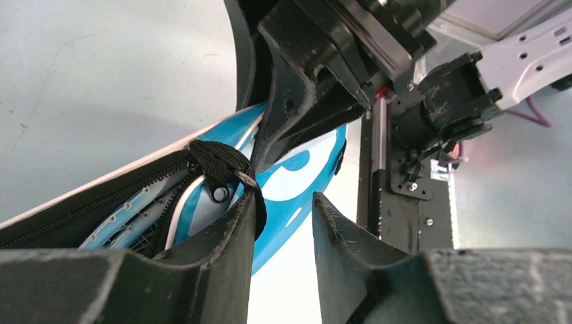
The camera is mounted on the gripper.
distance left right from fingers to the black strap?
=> Left: 2.7cm
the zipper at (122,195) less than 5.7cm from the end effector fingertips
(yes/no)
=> No
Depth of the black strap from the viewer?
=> 13.3cm
